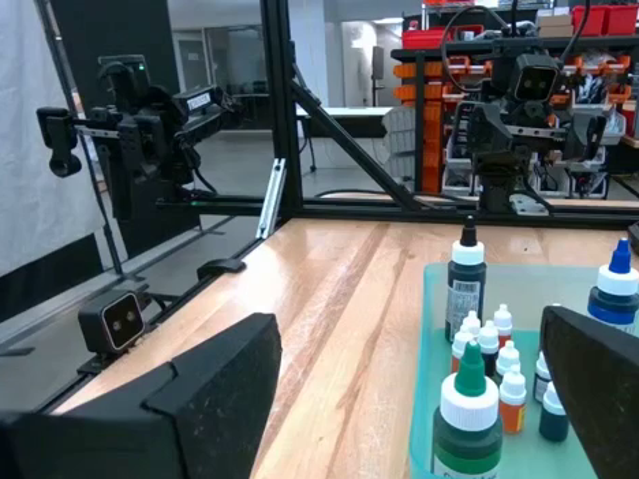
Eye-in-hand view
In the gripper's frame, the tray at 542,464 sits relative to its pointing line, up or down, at 17 centimeters down.
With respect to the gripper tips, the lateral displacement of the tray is 10 centimeters to the right.
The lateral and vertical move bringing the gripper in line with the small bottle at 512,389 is 9 centimeters to the right and 14 centimeters down.
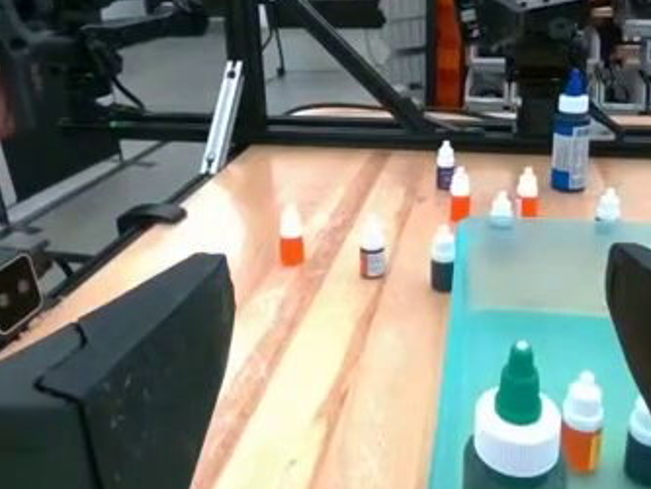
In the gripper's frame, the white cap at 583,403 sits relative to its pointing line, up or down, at 15 centimeters down.
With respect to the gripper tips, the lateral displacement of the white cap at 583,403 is 9 centimeters to the right.
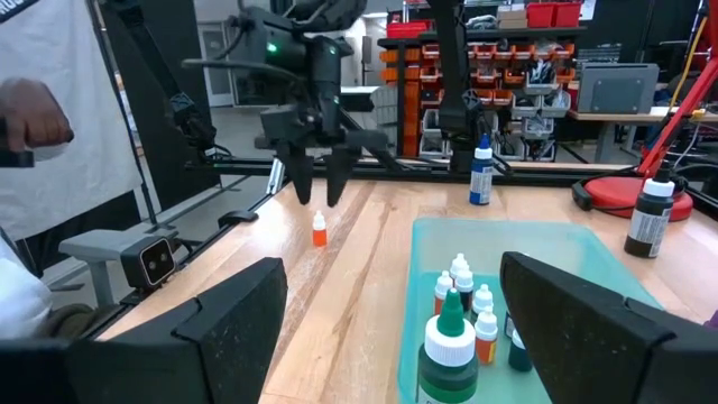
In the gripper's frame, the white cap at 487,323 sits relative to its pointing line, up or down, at 14 centimeters down.
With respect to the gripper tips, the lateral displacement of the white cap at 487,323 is 9 centimeters to the right.
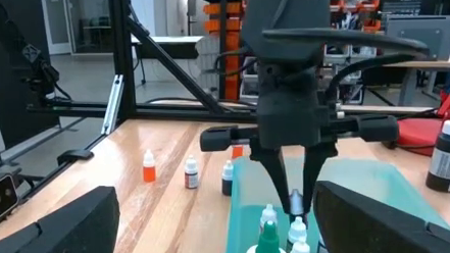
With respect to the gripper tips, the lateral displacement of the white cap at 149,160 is 6 centimeters to the left.
